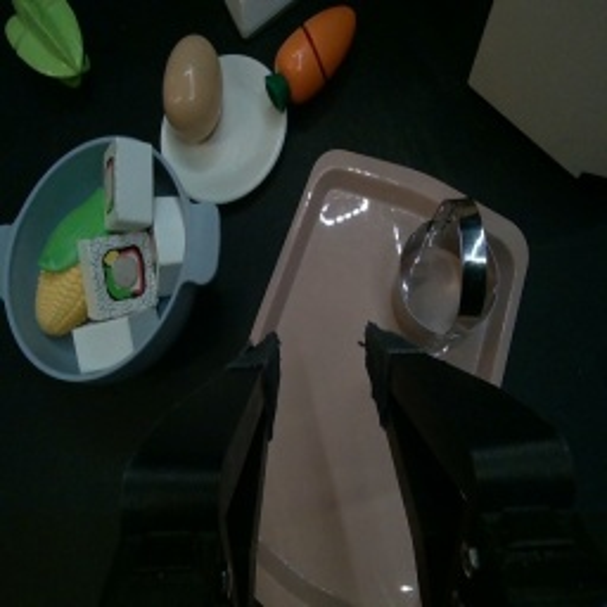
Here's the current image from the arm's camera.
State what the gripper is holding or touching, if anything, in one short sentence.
The gripper's jaws are open and don't appear to be holding anything.
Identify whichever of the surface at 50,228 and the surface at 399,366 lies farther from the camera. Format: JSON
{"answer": "surface at 50,228"}
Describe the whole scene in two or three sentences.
A dark surface holds a pinkish tray with a clear, shiny ring-shaped object on it, and a blue-grey bowl filled with toy food such as sushi and corn. Nearby are a white plate with a brown egg, a toy carrot and a green leafy-looking item. Two black gripper jaws reach in from the bottom of the view.
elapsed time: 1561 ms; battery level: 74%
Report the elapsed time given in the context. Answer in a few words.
1561 ms
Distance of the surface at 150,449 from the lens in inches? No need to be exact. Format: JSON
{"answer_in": 3}
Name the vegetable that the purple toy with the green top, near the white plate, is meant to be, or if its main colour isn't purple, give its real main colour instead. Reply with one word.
Orange
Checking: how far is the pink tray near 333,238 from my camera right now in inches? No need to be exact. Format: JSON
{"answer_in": 10}
